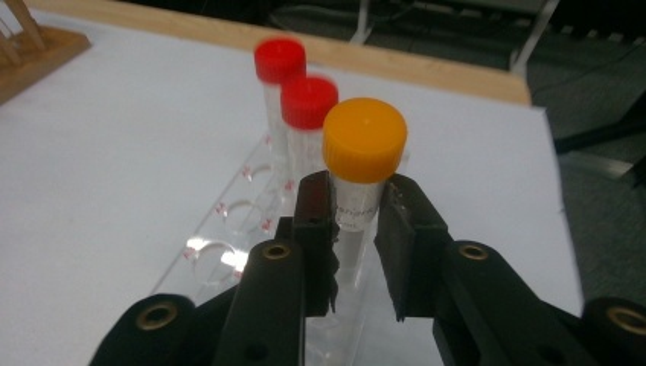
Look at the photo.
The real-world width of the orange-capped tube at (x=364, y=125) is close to 1.5 cm.
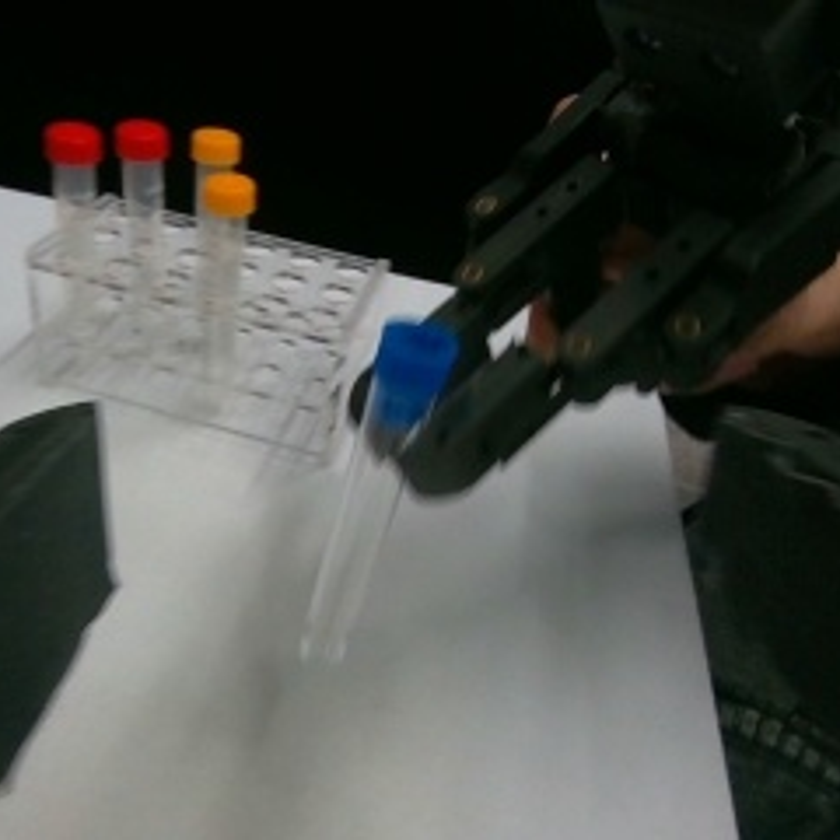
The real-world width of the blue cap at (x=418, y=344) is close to 1.5 cm.
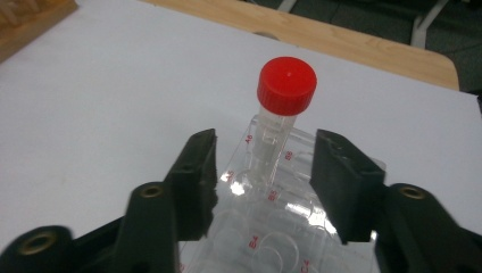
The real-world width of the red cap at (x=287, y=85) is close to 1.9 cm.
